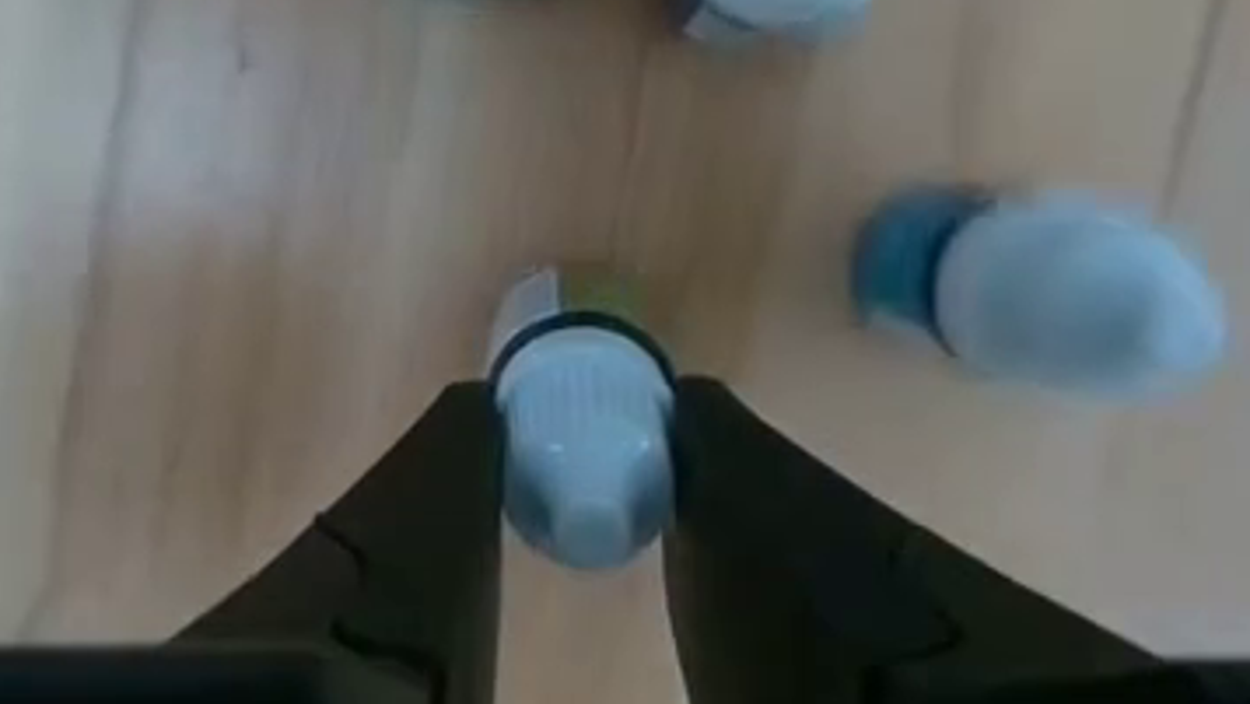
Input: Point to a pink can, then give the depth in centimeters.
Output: can't see any pink can
